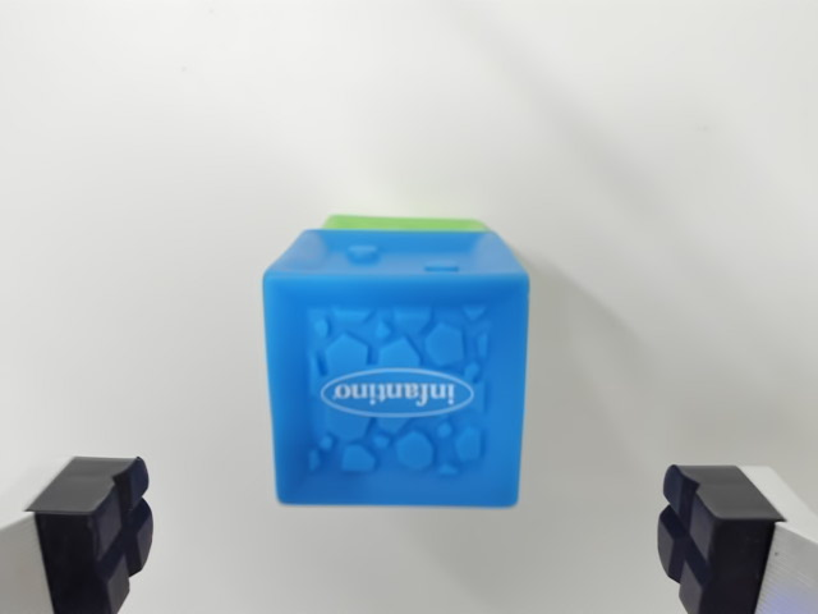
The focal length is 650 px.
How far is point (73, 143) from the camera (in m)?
0.219
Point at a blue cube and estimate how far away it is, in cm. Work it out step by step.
Location: (399, 329)
Opposite edges: (269, 365), (524, 369)
Span in pixels = sqrt((524 - 269)^2 + (369 - 365)^2) = 255 px
Actual span: about 5.3 cm
Distance = focal length * actual span / span in pixels = 650 * 5.3 / 255 = 13.5 cm
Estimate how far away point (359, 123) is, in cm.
21.8
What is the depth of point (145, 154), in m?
0.221
